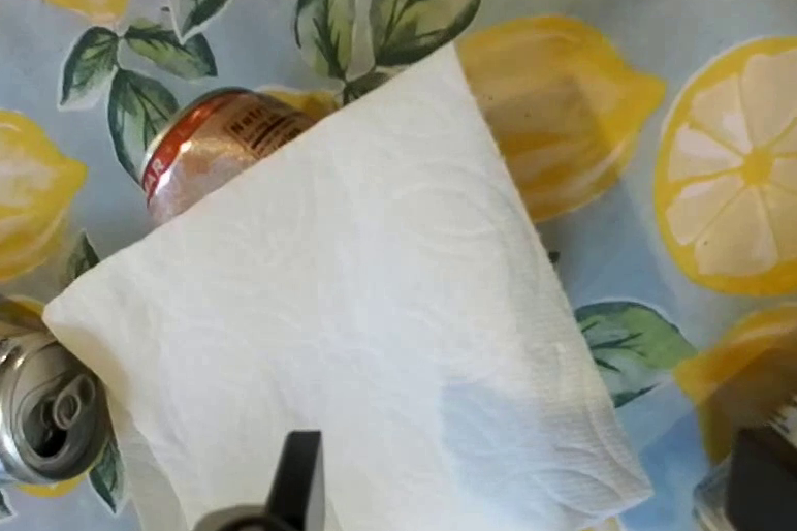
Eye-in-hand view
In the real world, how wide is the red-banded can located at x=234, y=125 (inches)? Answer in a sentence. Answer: For the red-banded can located at x=234, y=125, the width is 1.0in.
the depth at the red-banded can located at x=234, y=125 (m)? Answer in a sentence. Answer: In camera coordinates, the red-banded can located at x=234, y=125 has a depth of 0.232m.
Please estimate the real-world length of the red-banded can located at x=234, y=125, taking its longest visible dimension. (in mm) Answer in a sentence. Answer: The physical length of the red-banded can located at x=234, y=125 comes to roughly 52mm.
